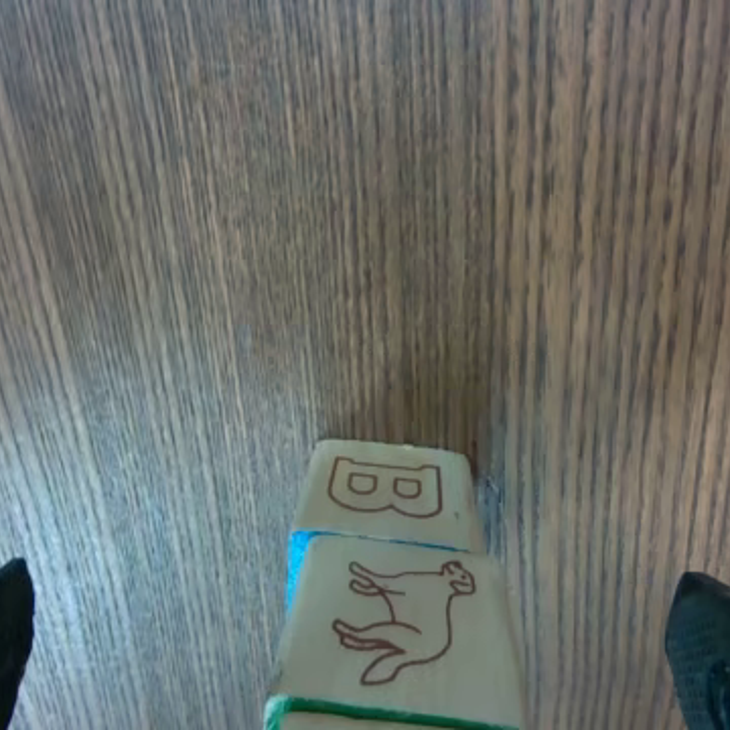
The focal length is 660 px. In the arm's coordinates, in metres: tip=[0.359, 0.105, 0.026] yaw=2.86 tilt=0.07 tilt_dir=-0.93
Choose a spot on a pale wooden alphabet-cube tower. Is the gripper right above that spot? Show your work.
Pale wooden alphabet-cube tower: pixel (394, 658)
Spot straight below the gripper: (362, 467)
Gap right in the image ≈ 0.006 m
Gap up in the image ≈ 0.006 m, ignoring height (the point only appears below the landing spot because of the viewpoint)
Image right, in the arm's axes = (cos(yaw), sin(yaw)) = (cos(2.86), sin(2.86)) = (-0.961, 0.278)
Image up, in the arm's axes = (-sin(yaw), cos(yaw)) = (-0.278, -0.961)
Move = gap right × image right + gap up × image up = 0.006 × (-0.961, 0.278) + 0.006 × (-0.278, -0.961) = (-0.007, -0.004) m
New position = tip + move = (0.359, 0.105) + (-0.007, -0.004) = (0.352, 0.101) m
Distance to move = √((-0.007)² + (-0.004)²) = 0.008 m
Lined up (within 0.02 m)? 0.008 < 0.02, so yes
